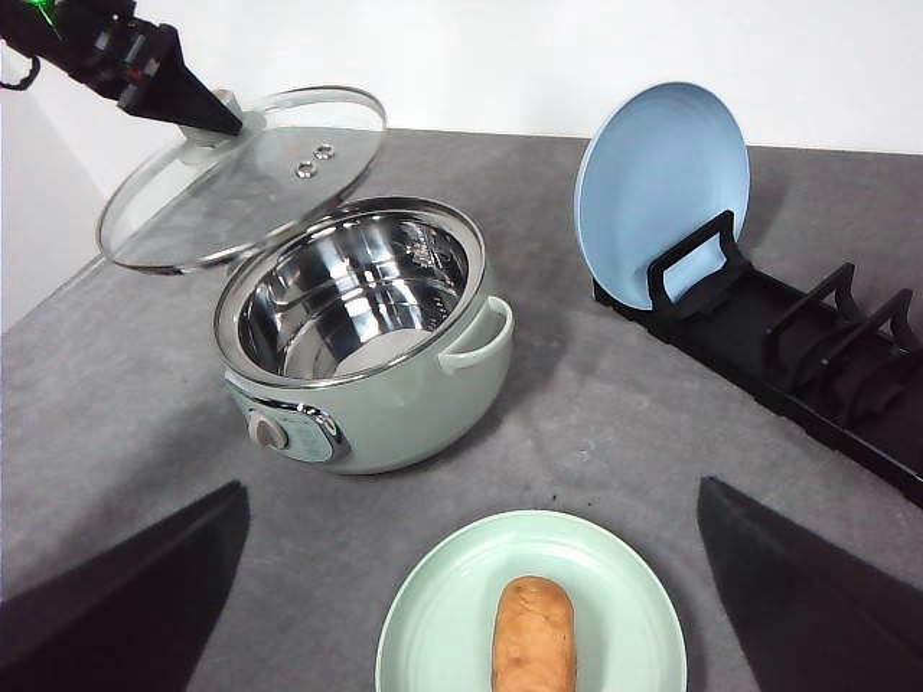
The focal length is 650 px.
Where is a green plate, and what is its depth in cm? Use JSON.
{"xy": [437, 633], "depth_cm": 45.8}
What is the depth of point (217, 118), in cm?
52.5
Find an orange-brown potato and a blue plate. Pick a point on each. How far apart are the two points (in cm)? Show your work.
Orange-brown potato: pixel (534, 627), depth ≈ 40.2 cm
Blue plate: pixel (665, 166), depth ≈ 60.1 cm
Offset across the image ≈ 36.5 cm
Depth offset = 60.1 - 40.2 = 19.9 cm
Distance = √(offset across the image² + depth offset²) = √(36.5² + 19.9²) = 41.6 cm
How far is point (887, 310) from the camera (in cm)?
49.1
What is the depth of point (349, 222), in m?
0.624
